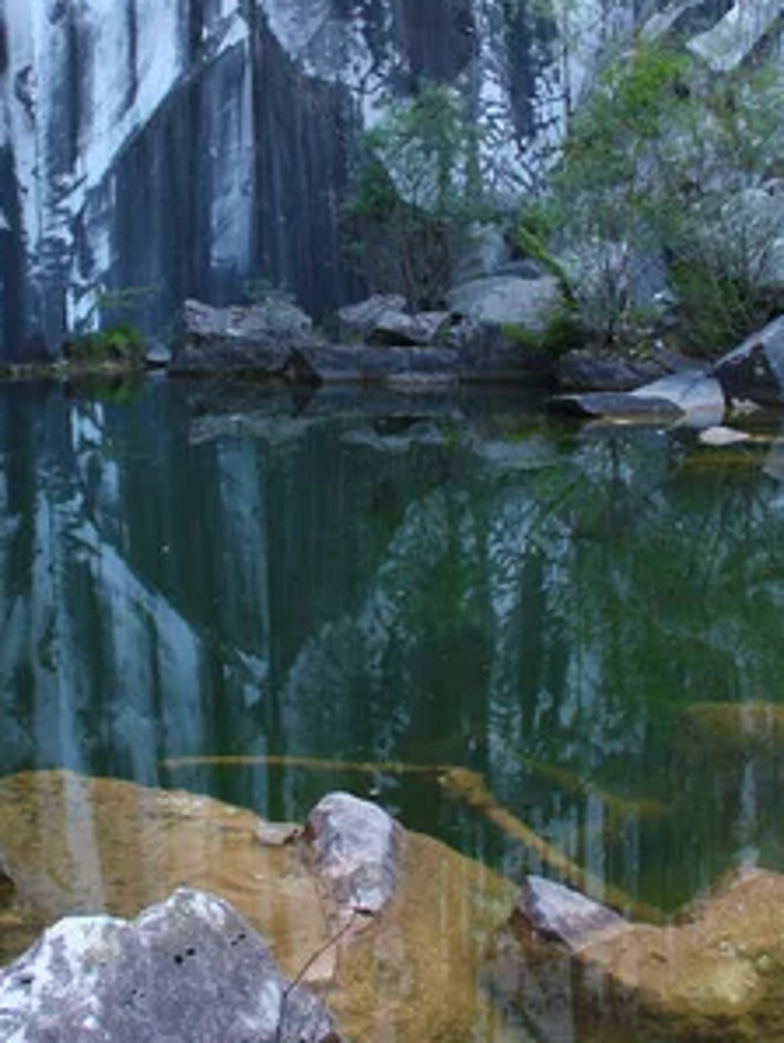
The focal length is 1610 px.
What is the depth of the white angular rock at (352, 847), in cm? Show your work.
Endpoints: (347, 792), (347, 916)
Real span ≈ 24.4 cm
Apparent span = 916 − 792 = 124 px
Distance from the camera = focal length × real span ÷ apparent span = 1610 × 24.4 ÷ 124 = 316.8 cm
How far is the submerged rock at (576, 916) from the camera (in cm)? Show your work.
Endpoints: (523, 880), (621, 927)
Real span ≈ 19.2 cm
Apparent span = √((621 − 523)² + (927 − 880)²) = 109 px
Distance from the camera = focal length × real span ÷ apparent span = 1610 × 19.2 ÷ 109 = 283.6 cm
